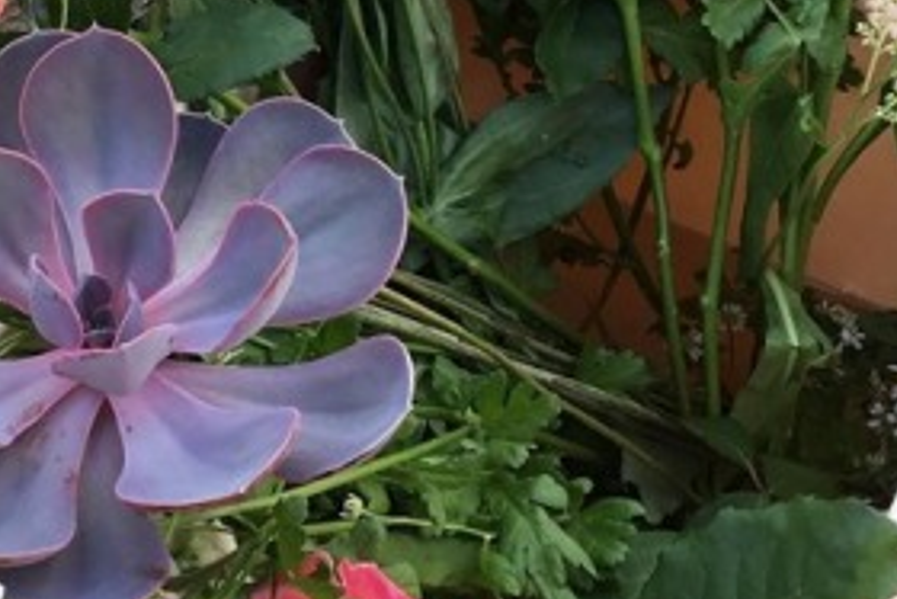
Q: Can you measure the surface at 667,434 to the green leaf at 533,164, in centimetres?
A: Approximately 11.5 centimetres.
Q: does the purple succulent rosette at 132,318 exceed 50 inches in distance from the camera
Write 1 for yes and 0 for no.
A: 0
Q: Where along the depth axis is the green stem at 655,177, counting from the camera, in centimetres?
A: Approximately 96.3 centimetres.
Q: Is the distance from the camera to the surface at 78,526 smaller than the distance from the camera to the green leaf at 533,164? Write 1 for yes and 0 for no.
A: 1
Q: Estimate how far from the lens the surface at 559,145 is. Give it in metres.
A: Approximately 0.975 metres.
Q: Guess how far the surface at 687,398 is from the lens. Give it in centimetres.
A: Approximately 101.5 centimetres.
